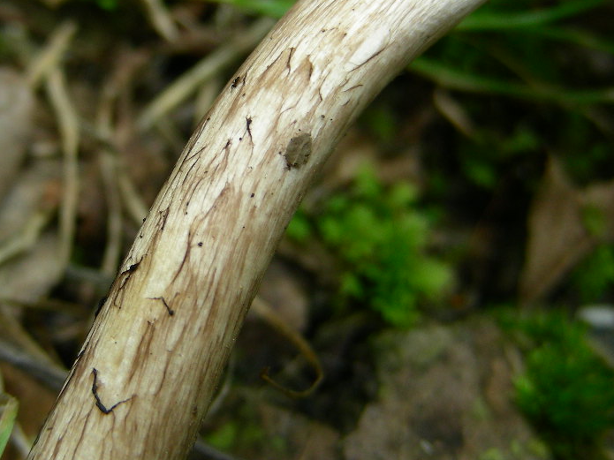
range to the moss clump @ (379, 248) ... 8.7 cm
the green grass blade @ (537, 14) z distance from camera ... 9.0 cm
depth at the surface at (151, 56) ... 9.8 cm
